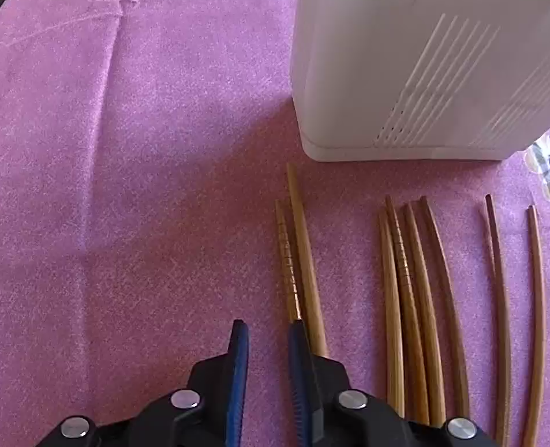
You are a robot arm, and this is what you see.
Point (513, 433) closer than point (218, 31)?
(1) No
(2) Yes
2
Which is more close to camera, point (261, 56) or point (523, 356)?
(1) point (523, 356)
(2) point (261, 56)
1
Which is more close to camera, point (481, 61) or point (425, 439)?
(1) point (425, 439)
(2) point (481, 61)
1
If you stretched a string from point (425, 439) straight to point (261, 56), how long would it be?
(1) 11 cm
(2) 20 cm
2
Guess how far point (10, 421) is from the lens.
(1) 11 cm
(2) 24 cm
(3) 5 cm
1
